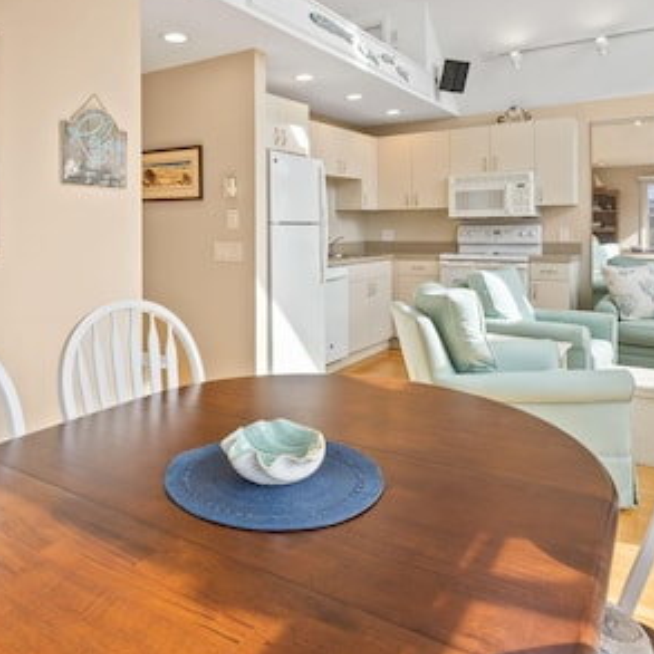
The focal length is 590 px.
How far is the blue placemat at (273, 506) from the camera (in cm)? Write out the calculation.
Edge pixels: (163, 488), (385, 486)
Actual span ≈ 36.5 cm
Apparent span = √((385 − 163)² + (488 − 486)²) = 222 px
Distance from the camera = focal length × actual span / apparent span = 590 × 36.5 / 222 = 97.0 cm
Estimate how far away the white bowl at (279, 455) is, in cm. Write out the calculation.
Edge pixels: (219, 445), (326, 445)
Actual span ≈ 18.4 cm
Apparent span = 326 − 219 = 107 px
Distance from the camera = focal length × actual span / apparent span = 590 × 18.4 / 107 = 101.5 cm
